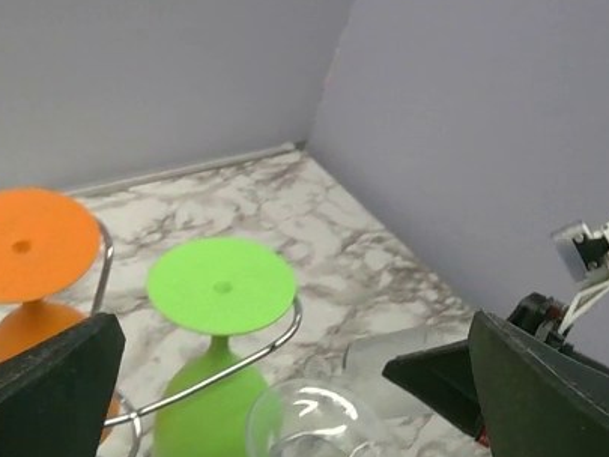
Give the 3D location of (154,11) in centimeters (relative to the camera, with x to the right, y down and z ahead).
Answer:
(-18.3, -26.4, 73.1)

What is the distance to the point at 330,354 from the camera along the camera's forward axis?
737 millimetres

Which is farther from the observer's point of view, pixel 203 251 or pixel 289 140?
pixel 289 140

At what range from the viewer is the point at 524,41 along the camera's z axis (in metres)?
0.77

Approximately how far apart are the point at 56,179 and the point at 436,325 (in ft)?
1.84

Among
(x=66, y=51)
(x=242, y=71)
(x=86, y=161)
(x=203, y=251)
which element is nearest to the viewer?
(x=203, y=251)

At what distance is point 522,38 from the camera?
0.77m

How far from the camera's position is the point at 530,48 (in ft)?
2.50

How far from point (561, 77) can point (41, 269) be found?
0.68 meters

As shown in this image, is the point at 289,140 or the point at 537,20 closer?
the point at 537,20

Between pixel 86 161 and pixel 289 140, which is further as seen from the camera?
pixel 289 140

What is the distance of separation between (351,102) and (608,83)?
429 millimetres

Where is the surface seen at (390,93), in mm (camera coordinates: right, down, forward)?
(138, -216, 952)

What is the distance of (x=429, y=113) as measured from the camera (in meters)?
0.91

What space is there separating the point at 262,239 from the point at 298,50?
1.028 feet

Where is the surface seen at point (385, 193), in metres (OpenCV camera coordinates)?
(0.140, -0.060, 1.012)

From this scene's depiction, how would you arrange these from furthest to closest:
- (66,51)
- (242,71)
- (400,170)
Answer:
(400,170) → (242,71) → (66,51)

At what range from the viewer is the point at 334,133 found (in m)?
1.07

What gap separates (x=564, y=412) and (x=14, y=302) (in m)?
0.25

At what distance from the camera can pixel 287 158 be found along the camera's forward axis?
1050mm

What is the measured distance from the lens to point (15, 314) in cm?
33.0

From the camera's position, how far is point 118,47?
28.79 inches

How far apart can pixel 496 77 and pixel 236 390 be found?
0.63m
